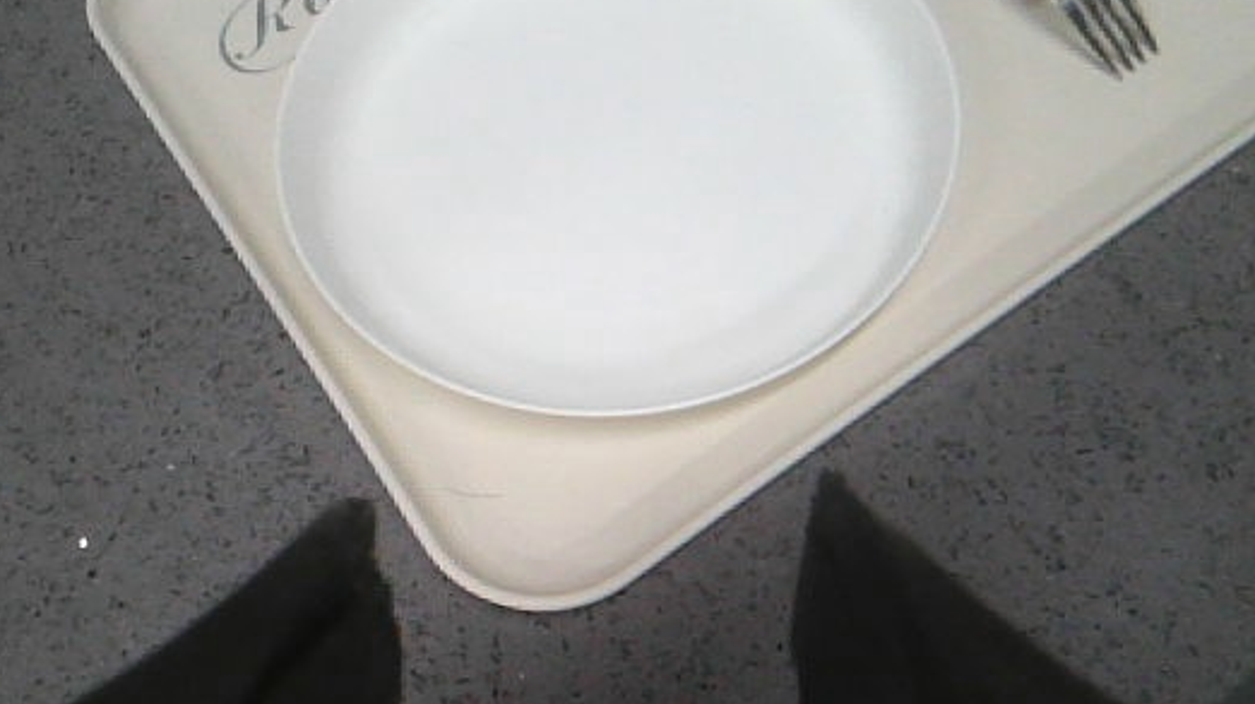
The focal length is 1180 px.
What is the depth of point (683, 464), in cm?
29.0
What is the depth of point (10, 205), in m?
0.348
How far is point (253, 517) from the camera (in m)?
0.294
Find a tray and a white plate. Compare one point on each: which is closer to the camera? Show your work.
Tray: pixel (542, 512), depth ≈ 28.7 cm
White plate: pixel (616, 133), depth ≈ 33.9 cm
Depths: 28.7 < 33.9
Closer to the camera: tray
